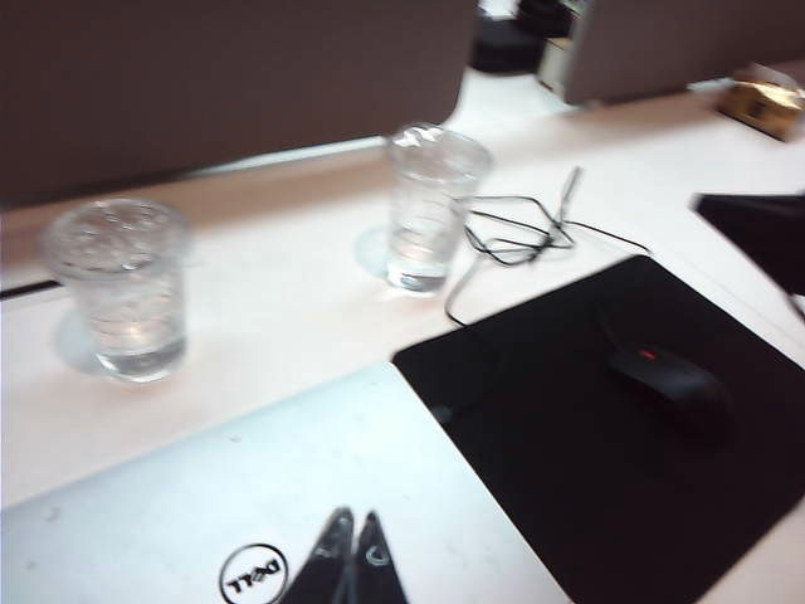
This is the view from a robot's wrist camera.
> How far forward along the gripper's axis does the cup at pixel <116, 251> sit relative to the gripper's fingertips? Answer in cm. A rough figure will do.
29
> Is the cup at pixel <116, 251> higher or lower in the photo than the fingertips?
higher
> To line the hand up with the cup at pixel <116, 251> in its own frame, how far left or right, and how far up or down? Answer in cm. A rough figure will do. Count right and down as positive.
-20, 8
